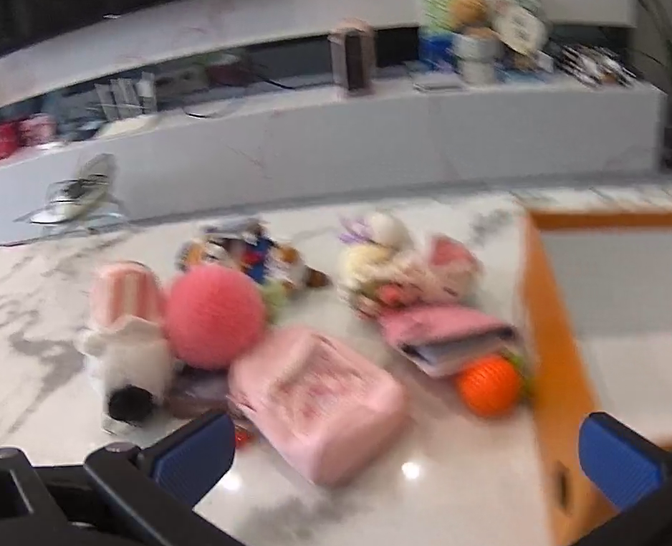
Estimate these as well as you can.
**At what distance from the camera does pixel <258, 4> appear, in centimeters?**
approximately 161.4 centimeters

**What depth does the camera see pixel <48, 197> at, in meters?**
approximately 1.711 meters

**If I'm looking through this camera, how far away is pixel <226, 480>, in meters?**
approximately 0.330 meters

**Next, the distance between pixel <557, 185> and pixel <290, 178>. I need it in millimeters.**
approximately 831 millimeters

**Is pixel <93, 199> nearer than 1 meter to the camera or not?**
nope

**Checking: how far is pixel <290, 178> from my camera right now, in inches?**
approximately 65.2 inches

